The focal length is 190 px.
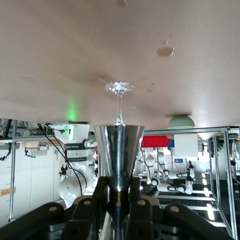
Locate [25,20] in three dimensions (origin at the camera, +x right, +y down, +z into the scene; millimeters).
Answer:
(-104, -110, 220)

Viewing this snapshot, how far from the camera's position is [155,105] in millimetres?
680

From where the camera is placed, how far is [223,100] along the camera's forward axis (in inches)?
24.71

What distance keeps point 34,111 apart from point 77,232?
2.363 ft

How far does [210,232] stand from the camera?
8.8 cm

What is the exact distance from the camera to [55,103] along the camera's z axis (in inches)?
24.19

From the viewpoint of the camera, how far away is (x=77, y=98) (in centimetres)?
55.6

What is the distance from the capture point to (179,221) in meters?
0.098

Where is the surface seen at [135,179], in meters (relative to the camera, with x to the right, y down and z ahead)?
(0.012, 0.047, 0.151)

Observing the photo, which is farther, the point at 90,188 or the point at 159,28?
the point at 90,188

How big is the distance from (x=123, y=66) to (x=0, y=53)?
0.190 m

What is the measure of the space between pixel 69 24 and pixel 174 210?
0.220 metres

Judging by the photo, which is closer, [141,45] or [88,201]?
[88,201]

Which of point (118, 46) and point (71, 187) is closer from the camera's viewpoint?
point (118, 46)

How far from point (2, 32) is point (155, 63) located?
0.729 feet

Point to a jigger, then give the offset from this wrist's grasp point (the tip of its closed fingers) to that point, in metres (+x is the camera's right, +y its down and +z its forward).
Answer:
[118,149], offset (0.000, -0.042, -0.021)

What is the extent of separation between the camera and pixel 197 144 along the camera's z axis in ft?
7.328

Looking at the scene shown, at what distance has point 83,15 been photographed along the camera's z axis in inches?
8.32
